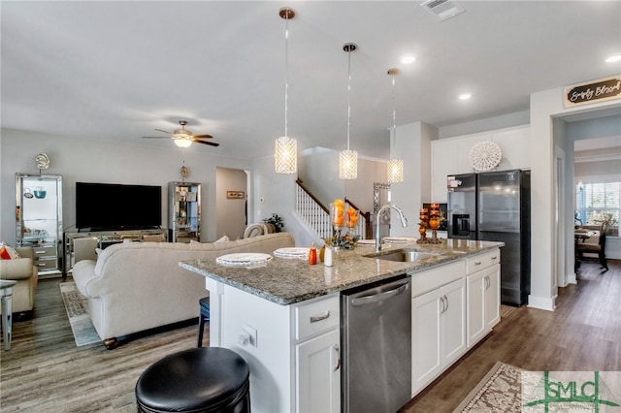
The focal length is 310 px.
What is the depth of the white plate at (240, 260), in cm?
208.6
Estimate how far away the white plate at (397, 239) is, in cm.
333.2
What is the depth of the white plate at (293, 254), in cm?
239.5
